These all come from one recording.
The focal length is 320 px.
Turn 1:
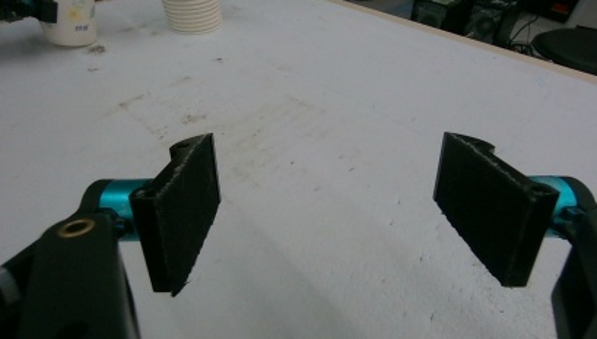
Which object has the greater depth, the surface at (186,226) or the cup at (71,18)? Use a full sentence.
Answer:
Depth comparison of the surface at (186,226) and the cup at (71,18): the farther is the cup at (71,18).
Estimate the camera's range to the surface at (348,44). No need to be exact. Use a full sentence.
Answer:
The estimated depth of the surface at (348,44) from the camera is 39 cm.
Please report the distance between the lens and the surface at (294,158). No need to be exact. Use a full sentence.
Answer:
The camera's distance to the surface at (294,158) comes out to 24 cm.
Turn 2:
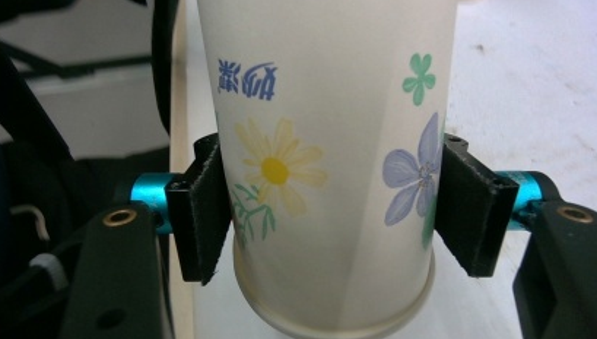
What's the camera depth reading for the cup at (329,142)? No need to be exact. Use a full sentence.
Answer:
Looking through the camera, the cup at (329,142) is about 7 cm away.
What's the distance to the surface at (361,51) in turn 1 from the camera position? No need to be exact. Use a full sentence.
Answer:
The camera's distance to the surface at (361,51) in turn 1 comes out to 38 cm.
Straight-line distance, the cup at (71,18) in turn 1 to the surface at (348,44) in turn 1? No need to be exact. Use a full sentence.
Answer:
The actual distance between the cup at (71,18) in turn 1 and the surface at (348,44) in turn 1 is close to 32 cm.
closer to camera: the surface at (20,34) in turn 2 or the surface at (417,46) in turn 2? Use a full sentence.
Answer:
Comparing how far the surface at (20,34) in turn 2 and the surface at (417,46) in turn 2 are from the camera, the nearer is the surface at (417,46) in turn 2.
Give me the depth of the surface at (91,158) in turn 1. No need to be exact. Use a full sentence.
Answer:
In camera coordinates, the surface at (91,158) in turn 1 has a depth of 25 cm.
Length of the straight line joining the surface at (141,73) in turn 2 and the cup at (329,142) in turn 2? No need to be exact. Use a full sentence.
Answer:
The vector from the surface at (141,73) in turn 2 to the cup at (329,142) in turn 2 has a length of 148 cm.
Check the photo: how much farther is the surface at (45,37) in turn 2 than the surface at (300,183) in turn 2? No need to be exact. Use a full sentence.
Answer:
How much farther the surface at (45,37) in turn 2 is than the surface at (300,183) in turn 2 from the camera: 143 cm.
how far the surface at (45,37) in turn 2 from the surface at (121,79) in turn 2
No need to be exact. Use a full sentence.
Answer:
The straight-line distance between the surface at (45,37) in turn 2 and the surface at (121,79) in turn 2 is 56 cm.
